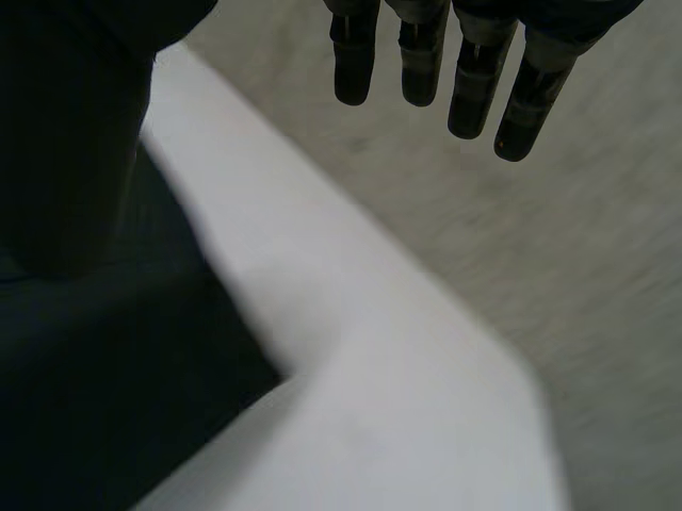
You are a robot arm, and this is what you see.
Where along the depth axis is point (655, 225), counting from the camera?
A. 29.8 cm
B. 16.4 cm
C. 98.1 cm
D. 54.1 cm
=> D
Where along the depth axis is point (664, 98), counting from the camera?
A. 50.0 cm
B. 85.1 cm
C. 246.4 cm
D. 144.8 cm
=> A
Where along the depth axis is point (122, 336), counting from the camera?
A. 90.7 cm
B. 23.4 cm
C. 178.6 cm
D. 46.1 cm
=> B
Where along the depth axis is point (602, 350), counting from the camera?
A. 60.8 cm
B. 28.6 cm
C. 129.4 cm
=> A
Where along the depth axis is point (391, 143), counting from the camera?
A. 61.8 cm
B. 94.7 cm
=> A
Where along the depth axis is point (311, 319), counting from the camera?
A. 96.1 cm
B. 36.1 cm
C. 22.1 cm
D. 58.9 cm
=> B
